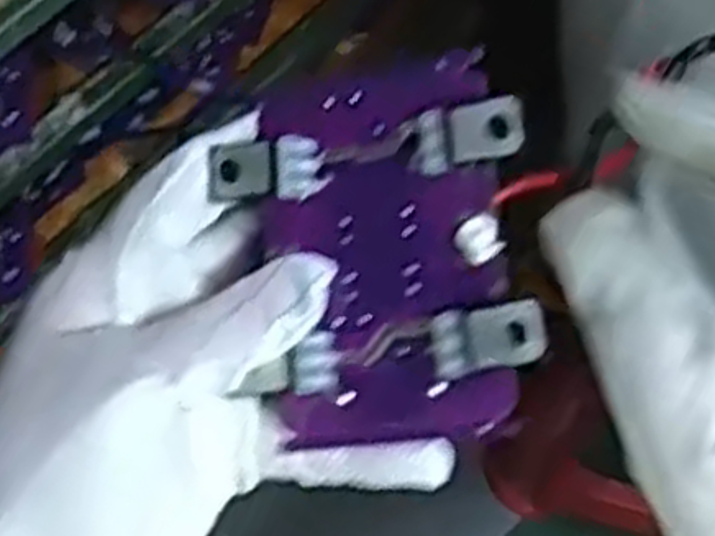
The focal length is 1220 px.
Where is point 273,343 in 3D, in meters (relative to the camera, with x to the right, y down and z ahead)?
(-0.022, 0.019, 0.316)

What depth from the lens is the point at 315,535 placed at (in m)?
1.369

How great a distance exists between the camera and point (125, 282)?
0.317 meters

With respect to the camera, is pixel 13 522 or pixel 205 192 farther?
pixel 205 192

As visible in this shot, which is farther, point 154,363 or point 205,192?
point 205,192

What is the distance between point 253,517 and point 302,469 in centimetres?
107.3

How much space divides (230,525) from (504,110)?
1.153m

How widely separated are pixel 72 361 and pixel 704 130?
0.525 feet

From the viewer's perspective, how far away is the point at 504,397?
30.4cm

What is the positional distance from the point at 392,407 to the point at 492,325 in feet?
0.119

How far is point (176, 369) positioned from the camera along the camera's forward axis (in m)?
0.296

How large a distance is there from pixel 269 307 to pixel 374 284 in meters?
0.028

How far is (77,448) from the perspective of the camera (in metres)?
0.286

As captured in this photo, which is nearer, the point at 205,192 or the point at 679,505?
the point at 679,505

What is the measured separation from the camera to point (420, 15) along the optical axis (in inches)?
46.02

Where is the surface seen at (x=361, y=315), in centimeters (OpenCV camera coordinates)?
(0.1, 1.3, 32.1)

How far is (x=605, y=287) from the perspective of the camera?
0.290 metres

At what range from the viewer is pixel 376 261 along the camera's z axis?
1.052 feet

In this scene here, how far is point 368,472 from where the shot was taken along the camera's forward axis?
1.045 ft

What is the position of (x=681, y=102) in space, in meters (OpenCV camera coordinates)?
(0.077, -0.039, 0.288)

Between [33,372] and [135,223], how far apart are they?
0.049 meters
